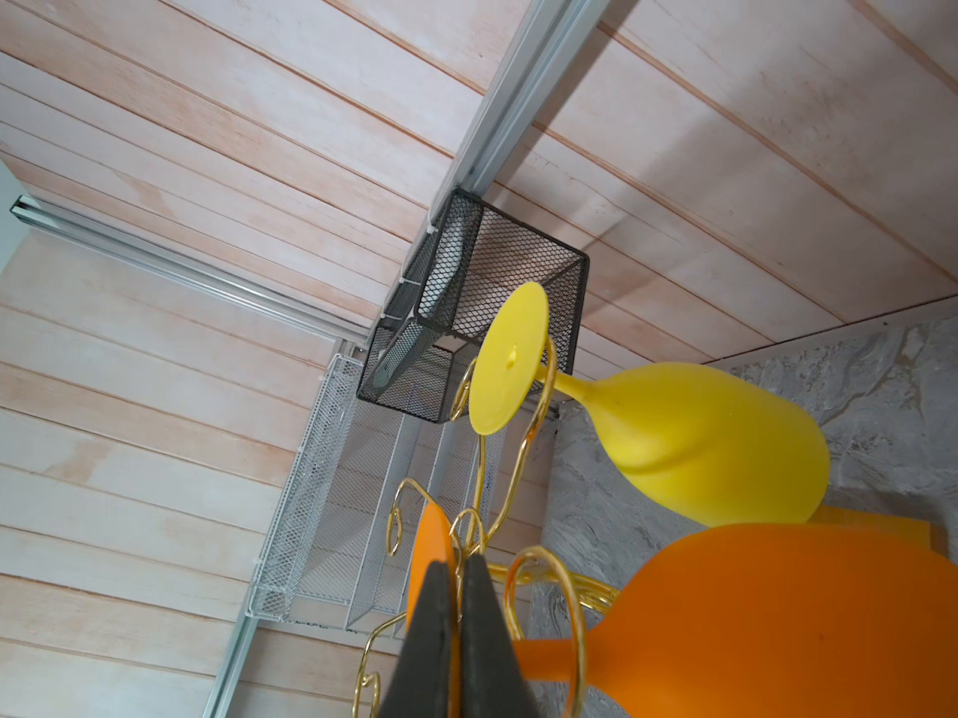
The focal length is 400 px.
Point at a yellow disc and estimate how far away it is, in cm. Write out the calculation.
Location: (509, 352)
Edges: (483, 434), (537, 283)
Apparent size = √((537 - 483)² + (434 - 283)²) = 160 px
Actual size ≈ 7.4 cm
Depth = focal length × actual size / apparent size = 400 × 7.4 / 160 = 18.5 cm
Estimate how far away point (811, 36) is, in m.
0.22
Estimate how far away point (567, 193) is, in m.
0.35
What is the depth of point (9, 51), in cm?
38.0
